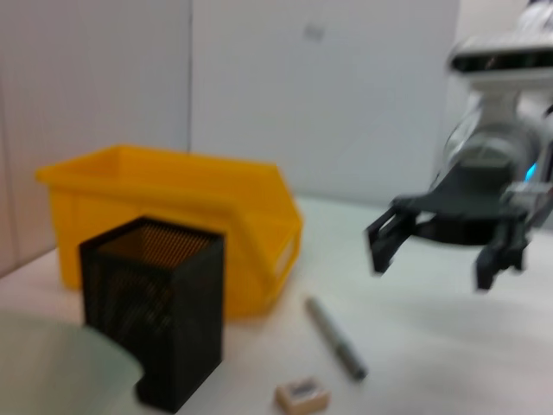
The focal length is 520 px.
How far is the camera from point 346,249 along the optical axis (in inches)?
25.46

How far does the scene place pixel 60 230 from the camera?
1.564 feet

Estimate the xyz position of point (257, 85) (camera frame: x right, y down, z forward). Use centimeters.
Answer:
(-2.0, -19.6, 83.0)

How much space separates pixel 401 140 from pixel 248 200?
0.35 m

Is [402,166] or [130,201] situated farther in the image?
[402,166]

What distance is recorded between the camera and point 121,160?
0.57 m

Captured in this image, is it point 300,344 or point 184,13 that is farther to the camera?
point 184,13

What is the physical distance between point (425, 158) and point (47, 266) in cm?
54.9

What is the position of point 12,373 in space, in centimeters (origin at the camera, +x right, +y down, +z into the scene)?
(-16.5, 10.5, 34.0)

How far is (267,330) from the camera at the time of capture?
0.46 metres

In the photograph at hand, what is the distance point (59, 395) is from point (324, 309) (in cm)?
25.0

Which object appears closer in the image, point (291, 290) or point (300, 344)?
point (300, 344)

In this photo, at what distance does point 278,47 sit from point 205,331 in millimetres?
552

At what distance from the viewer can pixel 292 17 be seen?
0.79m

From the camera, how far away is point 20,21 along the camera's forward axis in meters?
0.50

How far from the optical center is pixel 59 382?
1.086 feet

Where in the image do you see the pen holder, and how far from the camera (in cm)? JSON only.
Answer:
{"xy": [155, 320], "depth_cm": 32.9}

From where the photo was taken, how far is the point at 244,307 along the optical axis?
46.0 cm
